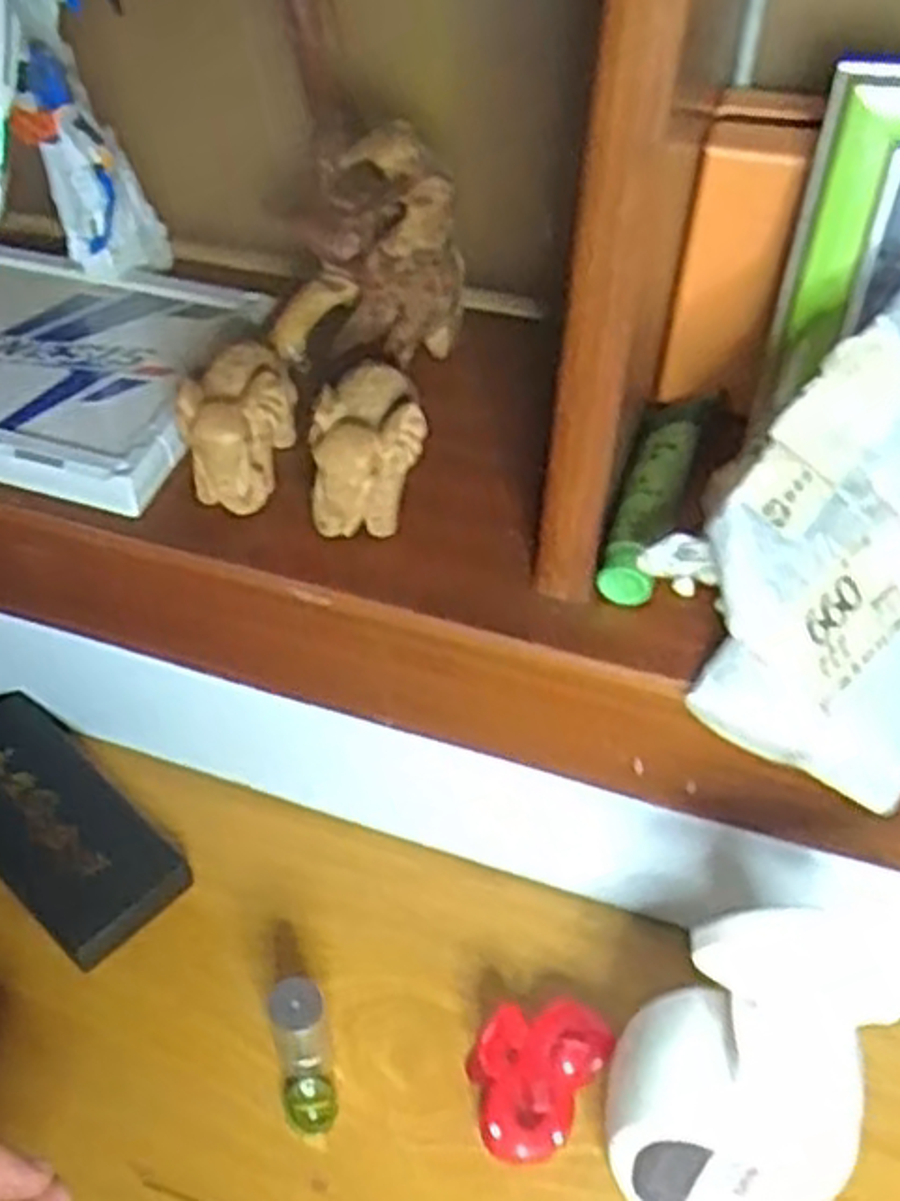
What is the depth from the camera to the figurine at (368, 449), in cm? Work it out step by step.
Opposite edges: (370, 360), (370, 535)
True span across the line of sight ~ 7.4 cm
Span in the image = 535 - 360 = 175 px
Focal length ~ 1180 px
Depth = focal length * true span / span in the image = 1180 * 7.4 / 175 = 49.9 cm
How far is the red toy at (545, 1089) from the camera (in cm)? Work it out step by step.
Opposite edges: (542, 1003), (542, 1161)
True span across the line of sight ~ 7.1 cm
Span in the image = 1161 - 1003 = 158 px
Depth = focal length * true span / span in the image = 1180 * 7.1 / 158 = 53.0 cm
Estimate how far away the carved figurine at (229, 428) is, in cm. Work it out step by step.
Opposite edges: (239, 341), (239, 516)
True span across the line of sight ~ 7.6 cm
Span in the image = 516 - 341 = 175 px
Depth = focal length * true span / span in the image = 1180 * 7.6 / 175 = 51.2 cm
